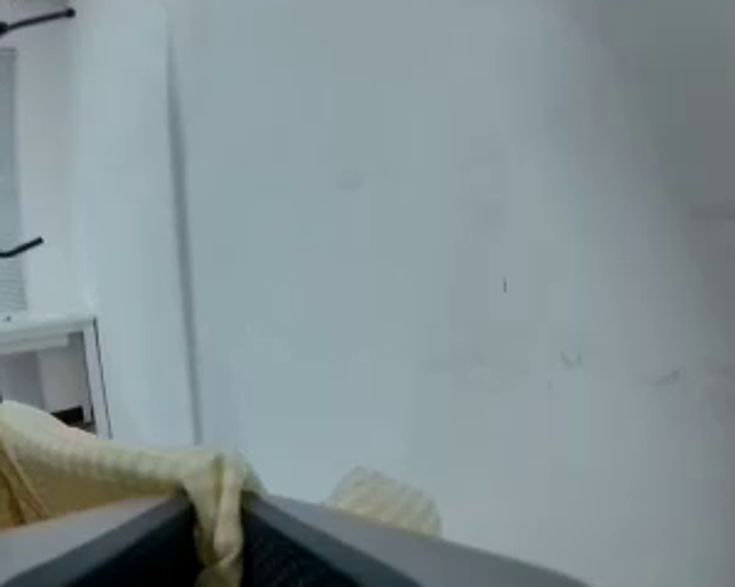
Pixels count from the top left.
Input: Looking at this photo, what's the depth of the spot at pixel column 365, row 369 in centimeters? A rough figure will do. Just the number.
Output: 41
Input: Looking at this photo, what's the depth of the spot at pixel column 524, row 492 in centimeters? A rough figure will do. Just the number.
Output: 30
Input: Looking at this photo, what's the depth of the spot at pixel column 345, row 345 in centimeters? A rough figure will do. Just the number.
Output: 42
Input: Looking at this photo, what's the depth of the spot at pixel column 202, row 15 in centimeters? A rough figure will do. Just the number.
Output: 53
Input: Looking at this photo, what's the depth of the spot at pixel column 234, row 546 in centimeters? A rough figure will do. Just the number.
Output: 9
